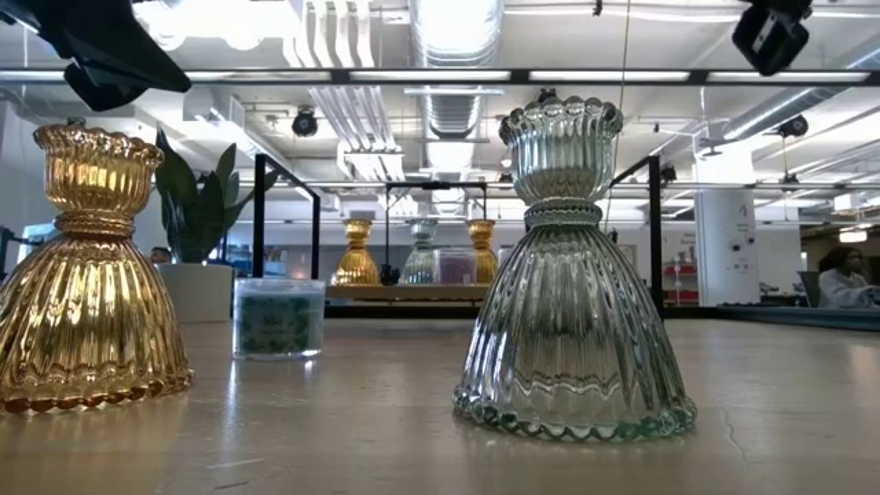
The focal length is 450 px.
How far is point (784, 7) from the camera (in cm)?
35.9
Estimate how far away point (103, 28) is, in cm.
34.4
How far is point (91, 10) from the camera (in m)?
0.327
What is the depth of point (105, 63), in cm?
35.7
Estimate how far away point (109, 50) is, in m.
0.336
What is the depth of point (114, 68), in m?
0.358
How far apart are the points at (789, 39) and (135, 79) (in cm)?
56.5
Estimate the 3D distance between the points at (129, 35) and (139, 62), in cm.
2.4
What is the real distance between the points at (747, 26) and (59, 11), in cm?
58.8
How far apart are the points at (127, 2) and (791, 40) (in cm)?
54.9
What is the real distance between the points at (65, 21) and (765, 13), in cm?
58.1
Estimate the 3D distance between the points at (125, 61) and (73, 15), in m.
0.039
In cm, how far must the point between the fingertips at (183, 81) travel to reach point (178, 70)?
0.9
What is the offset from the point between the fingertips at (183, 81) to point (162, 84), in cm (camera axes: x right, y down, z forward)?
-1.6, 0.3, -0.2
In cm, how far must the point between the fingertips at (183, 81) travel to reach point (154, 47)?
3.0
